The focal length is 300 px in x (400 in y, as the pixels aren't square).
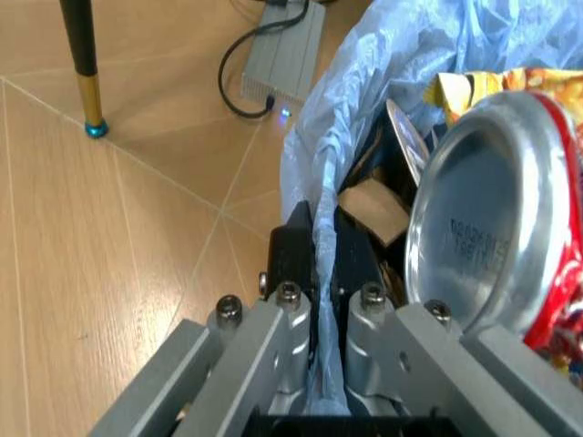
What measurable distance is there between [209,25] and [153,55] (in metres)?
0.134

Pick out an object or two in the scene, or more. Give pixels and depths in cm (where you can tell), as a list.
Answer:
- red can [510, 227]
- yellowish wrapper [474, 86]
- power strip [283, 59]: 61.1 cm

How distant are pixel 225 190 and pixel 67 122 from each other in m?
0.270

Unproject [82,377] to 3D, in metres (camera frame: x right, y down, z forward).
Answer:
(-0.264, 0.151, 0.373)

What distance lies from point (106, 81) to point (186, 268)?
0.308 m

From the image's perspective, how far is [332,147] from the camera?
12.6cm

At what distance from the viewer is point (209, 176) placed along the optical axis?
52.0 centimetres

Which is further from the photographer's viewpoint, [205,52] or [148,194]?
[205,52]

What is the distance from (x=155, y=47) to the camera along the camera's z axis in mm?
585

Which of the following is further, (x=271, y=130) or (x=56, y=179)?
(x=271, y=130)

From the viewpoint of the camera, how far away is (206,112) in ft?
1.850

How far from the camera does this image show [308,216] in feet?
0.403

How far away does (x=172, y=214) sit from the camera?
1.572 ft

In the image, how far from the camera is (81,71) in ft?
1.328

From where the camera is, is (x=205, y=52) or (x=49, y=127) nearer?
(x=49, y=127)

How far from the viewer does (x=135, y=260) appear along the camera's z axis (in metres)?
0.439

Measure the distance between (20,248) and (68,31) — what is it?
9.05 inches

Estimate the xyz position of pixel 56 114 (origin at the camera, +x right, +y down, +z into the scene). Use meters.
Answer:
(-0.385, -0.131, 0.486)
